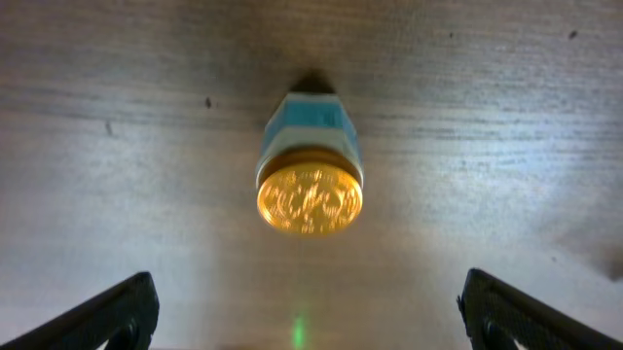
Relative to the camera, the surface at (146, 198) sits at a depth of 20.2cm.
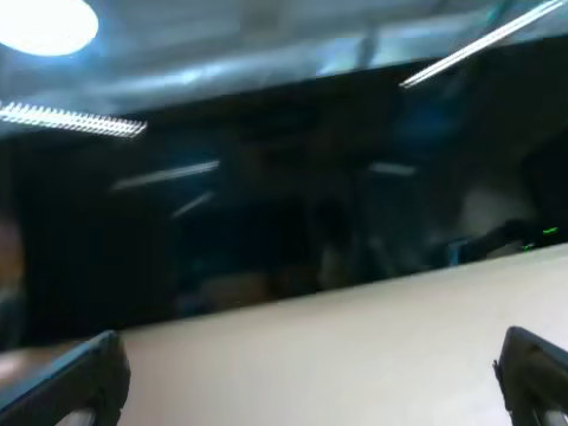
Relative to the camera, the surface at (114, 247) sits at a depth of 76.3cm.
